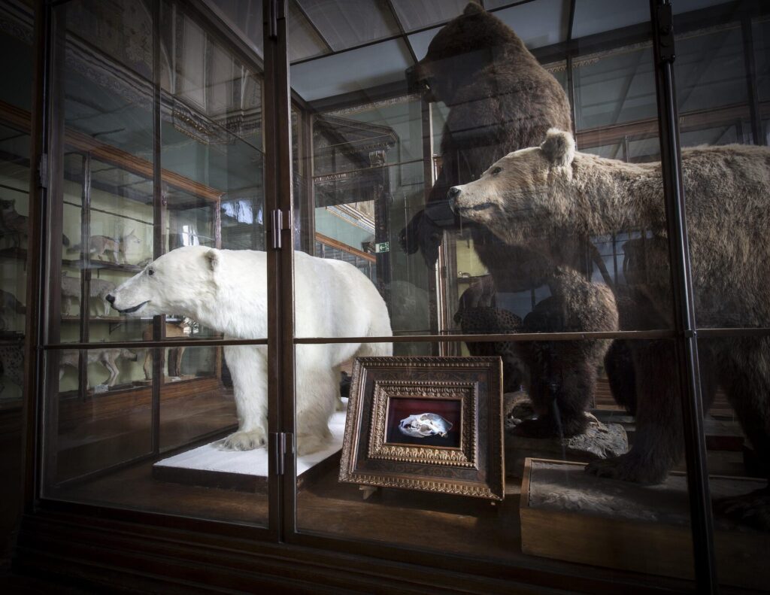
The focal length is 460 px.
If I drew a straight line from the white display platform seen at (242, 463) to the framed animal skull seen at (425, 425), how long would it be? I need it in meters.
1.076 m.
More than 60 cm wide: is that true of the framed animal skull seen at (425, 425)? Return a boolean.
True
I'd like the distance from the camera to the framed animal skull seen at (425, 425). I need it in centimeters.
229.0 cm.
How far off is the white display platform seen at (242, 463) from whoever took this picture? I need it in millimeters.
2576 mm.
